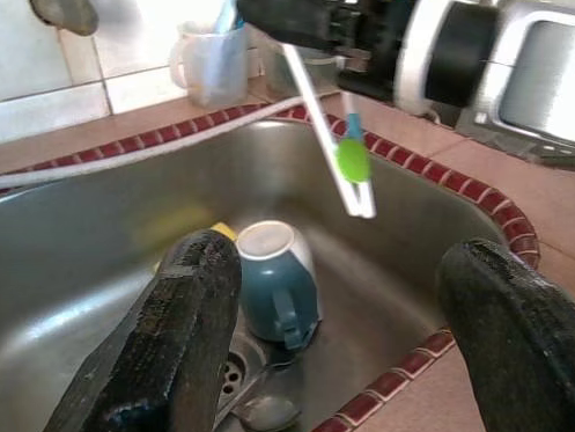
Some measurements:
Say the depth of point (270, 202).
Answer: ~55.1 cm
Which object, point (171, 210) or point (523, 81), has more distance to the camera?
Answer: point (171, 210)
Of point (54, 370) and point (447, 104), which lies nearer to the camera?
Answer: point (447, 104)
Which one is more in the foreground, point (271, 378) or point (186, 108)?
Answer: point (271, 378)
Measure the straight-line distance from point (270, 202) to point (271, 378).
Answer: ~20.8 cm
